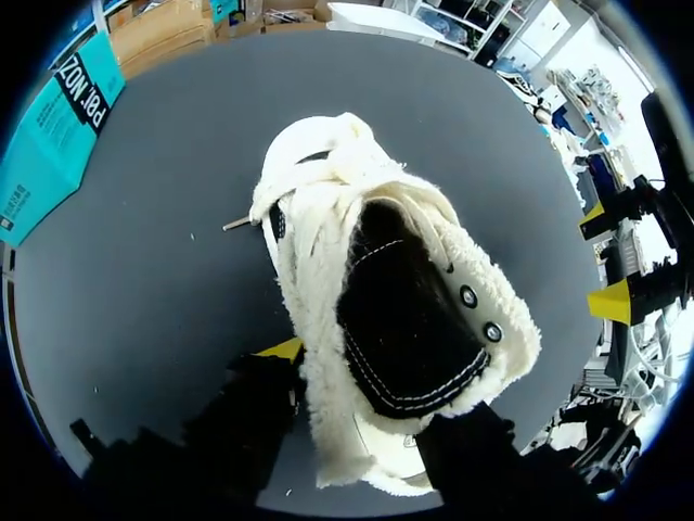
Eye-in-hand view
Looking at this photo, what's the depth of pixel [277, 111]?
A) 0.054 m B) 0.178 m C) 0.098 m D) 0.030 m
B
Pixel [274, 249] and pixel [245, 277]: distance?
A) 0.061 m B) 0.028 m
B
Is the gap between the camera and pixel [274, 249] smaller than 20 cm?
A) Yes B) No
A
